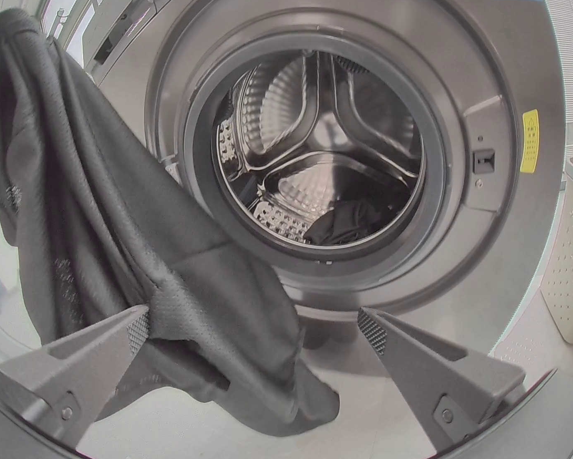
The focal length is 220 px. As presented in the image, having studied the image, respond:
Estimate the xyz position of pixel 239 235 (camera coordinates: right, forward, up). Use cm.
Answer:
(-7.6, 34.6, -1.1)

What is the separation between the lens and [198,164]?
27.3 centimetres

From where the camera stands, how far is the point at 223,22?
0.15 metres

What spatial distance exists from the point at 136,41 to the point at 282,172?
44.0cm

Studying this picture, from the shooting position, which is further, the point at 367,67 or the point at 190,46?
the point at 190,46

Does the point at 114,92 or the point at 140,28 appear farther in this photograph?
the point at 114,92

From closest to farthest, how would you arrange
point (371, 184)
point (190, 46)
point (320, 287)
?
point (190, 46) → point (320, 287) → point (371, 184)

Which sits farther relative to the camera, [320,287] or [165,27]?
[320,287]

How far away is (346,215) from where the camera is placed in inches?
15.02

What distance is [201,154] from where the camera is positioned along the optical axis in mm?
274

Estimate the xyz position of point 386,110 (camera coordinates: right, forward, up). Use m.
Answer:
(0.214, 0.390, 0.235)

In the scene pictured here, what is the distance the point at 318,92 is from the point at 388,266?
36.4 cm

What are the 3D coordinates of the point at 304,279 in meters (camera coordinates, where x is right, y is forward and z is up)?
(0.027, 0.319, -0.073)

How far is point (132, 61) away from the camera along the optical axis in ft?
0.61

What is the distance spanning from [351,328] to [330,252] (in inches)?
5.12

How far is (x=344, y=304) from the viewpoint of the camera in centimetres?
31.7

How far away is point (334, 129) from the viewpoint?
1.425 ft

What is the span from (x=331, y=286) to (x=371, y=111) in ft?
1.15

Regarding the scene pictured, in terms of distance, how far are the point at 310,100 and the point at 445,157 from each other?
34.1 centimetres

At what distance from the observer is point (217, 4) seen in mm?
133

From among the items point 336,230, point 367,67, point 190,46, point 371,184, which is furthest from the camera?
point 371,184

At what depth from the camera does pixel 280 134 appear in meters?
0.50

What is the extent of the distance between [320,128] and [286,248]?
10.71 inches
